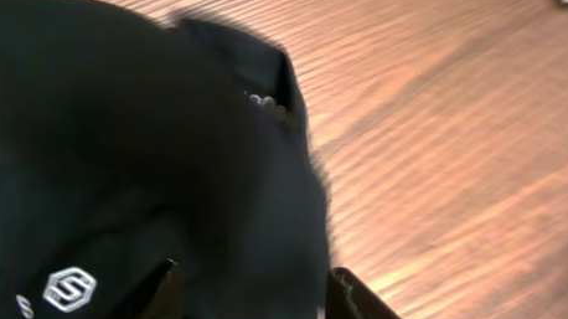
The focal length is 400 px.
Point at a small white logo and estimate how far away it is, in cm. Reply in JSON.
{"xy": [71, 287], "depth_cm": 21.3}
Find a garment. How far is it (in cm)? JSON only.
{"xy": [76, 159], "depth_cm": 22.7}
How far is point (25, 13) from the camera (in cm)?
22.9
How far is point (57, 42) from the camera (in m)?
0.228
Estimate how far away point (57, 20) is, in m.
0.232
